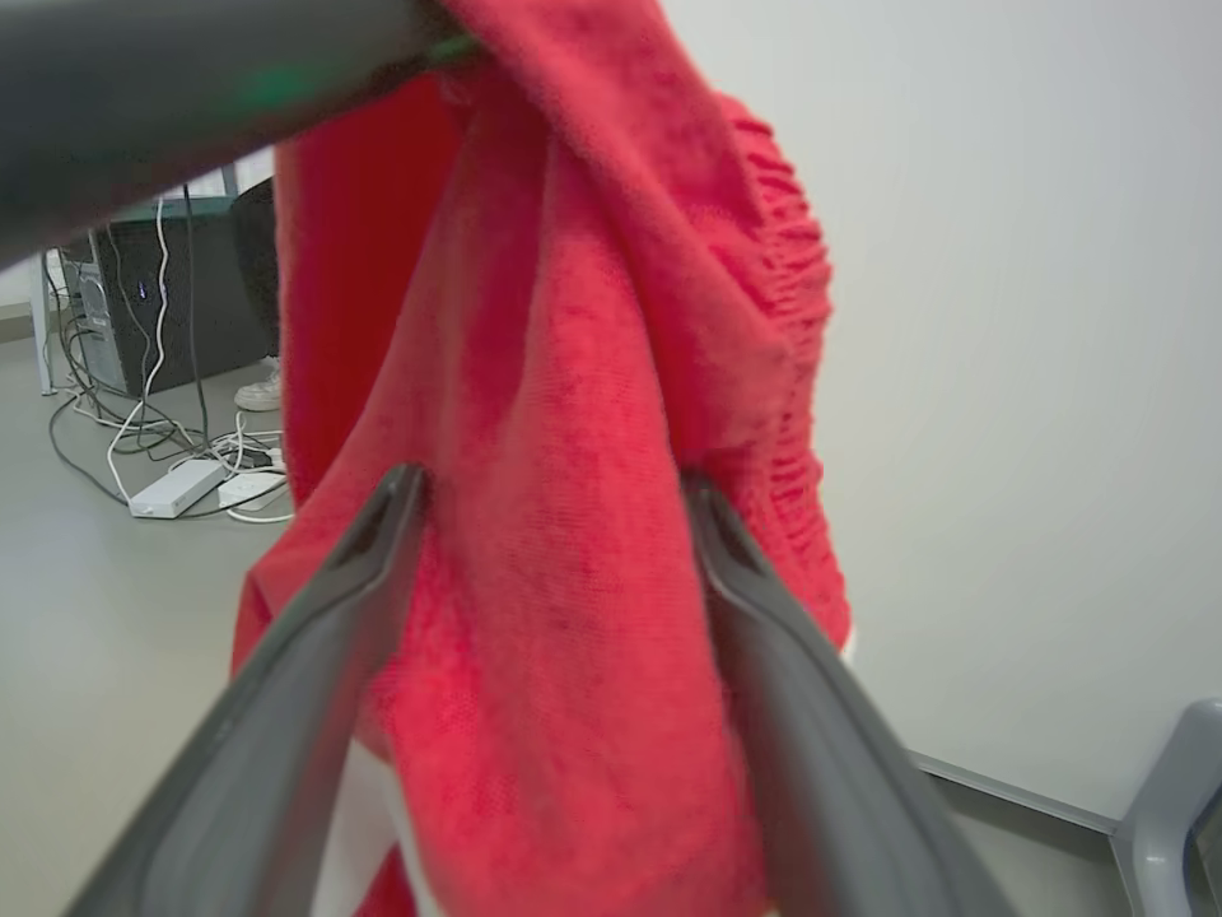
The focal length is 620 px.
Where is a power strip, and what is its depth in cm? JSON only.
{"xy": [187, 482], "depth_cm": 121.2}
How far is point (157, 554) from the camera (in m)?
1.030
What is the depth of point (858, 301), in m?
0.511
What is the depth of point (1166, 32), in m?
0.368
